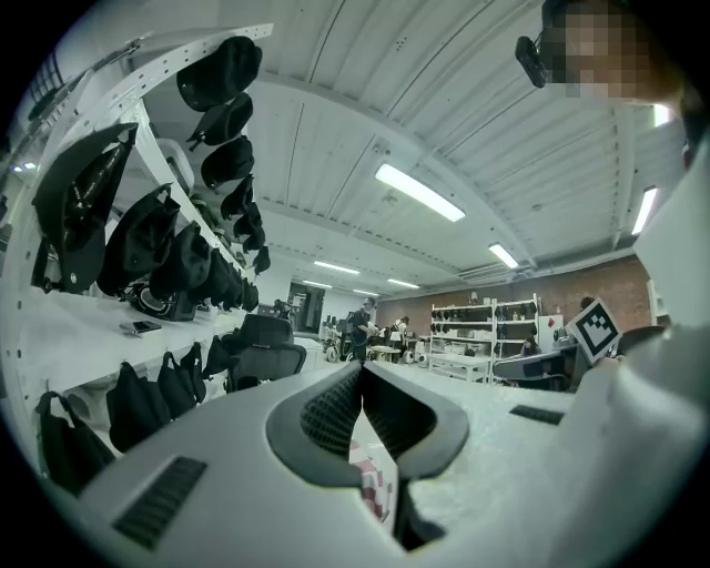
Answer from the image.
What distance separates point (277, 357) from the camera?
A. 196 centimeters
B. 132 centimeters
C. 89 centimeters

C

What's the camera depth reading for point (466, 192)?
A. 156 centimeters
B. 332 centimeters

A

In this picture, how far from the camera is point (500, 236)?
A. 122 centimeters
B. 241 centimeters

B

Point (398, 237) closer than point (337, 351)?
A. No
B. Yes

B

